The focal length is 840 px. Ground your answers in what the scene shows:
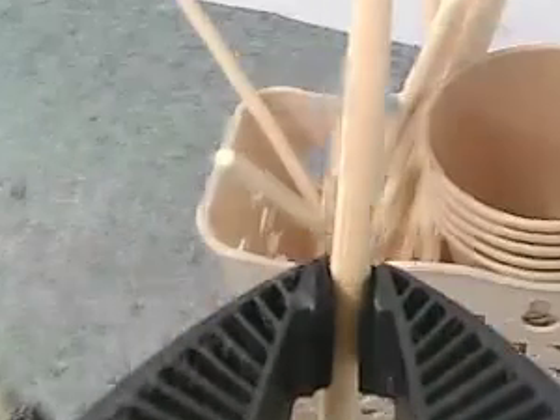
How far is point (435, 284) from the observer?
0.276 meters

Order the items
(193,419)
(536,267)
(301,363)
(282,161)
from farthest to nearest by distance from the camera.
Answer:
(282,161) → (536,267) → (301,363) → (193,419)

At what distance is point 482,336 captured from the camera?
10.4 cm

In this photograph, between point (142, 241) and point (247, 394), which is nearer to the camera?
point (247, 394)

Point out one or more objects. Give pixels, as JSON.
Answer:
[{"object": "pale wooden chopstick", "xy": [361, 98]}]

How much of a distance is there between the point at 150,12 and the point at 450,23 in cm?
36.8

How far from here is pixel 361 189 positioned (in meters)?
0.128

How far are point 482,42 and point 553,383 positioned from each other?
20.9 cm

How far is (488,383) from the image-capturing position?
9.8 centimetres

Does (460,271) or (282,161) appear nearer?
(460,271)

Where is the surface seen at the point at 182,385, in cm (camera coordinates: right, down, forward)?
(-1.1, 2.0, 10.3)

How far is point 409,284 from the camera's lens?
0.394 feet

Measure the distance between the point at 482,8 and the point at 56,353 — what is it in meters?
0.271

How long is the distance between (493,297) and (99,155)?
0.993 ft

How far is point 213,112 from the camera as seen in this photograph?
1.718ft

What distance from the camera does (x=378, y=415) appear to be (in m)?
0.351

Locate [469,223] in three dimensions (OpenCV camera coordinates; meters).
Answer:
(0.058, 0.004, 0.257)

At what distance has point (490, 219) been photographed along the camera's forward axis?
25.1 cm
